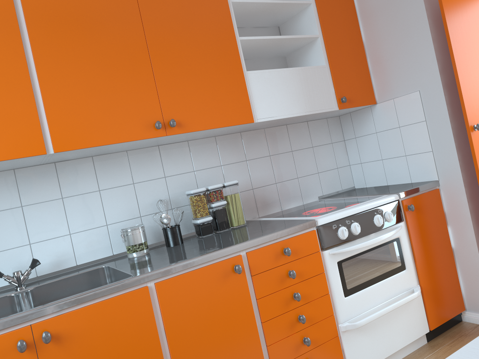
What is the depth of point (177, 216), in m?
2.12
